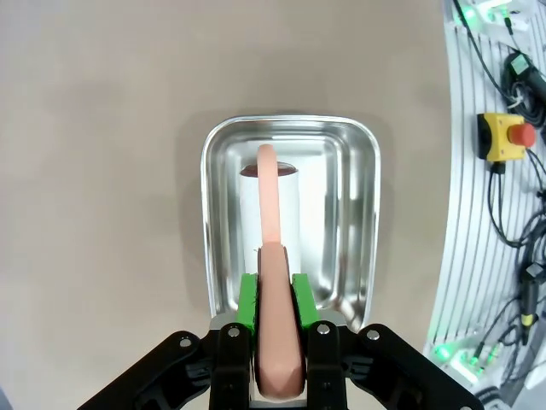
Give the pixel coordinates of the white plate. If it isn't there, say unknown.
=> unknown
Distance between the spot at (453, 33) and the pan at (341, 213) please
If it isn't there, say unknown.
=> About 41.5 cm.
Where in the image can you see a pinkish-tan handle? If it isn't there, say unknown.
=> (275, 256)
